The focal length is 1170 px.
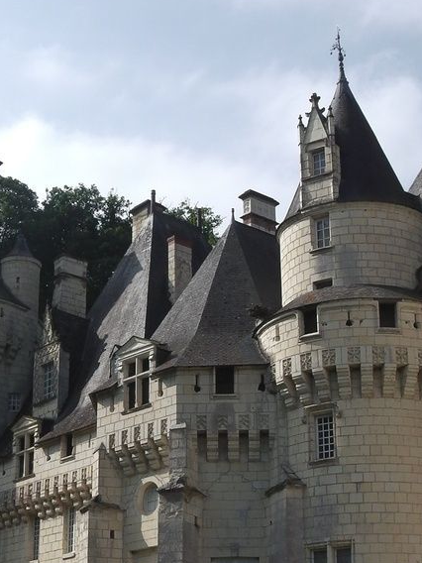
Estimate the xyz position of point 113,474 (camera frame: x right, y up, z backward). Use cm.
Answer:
(-256, -506, -3041)

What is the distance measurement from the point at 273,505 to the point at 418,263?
6.74m

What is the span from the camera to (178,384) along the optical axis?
2890 cm

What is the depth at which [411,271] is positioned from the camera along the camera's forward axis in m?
28.1

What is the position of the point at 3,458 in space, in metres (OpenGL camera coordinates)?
(-6.38, -5.43, -35.49)

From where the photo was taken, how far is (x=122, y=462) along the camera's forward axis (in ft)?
99.2

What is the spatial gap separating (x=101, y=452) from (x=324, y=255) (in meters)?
7.89

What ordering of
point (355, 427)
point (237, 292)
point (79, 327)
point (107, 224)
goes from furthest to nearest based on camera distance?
point (107, 224) → point (79, 327) → point (237, 292) → point (355, 427)

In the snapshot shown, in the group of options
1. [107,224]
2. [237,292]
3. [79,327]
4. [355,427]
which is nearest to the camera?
[355,427]

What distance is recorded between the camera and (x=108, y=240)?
54644mm

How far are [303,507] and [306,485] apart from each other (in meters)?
0.52

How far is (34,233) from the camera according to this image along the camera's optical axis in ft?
187

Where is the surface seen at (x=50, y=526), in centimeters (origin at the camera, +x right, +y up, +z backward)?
(-462, -703, -3306)

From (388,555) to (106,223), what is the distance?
34.0 metres

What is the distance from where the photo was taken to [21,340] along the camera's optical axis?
126 ft

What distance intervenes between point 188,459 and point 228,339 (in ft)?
11.1

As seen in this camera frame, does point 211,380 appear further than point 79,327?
No

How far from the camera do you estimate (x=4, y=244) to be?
57.3m

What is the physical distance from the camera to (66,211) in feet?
188

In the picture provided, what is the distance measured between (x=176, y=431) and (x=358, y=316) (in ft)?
17.0

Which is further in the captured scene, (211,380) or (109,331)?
(109,331)

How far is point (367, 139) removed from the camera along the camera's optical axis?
99.6 ft
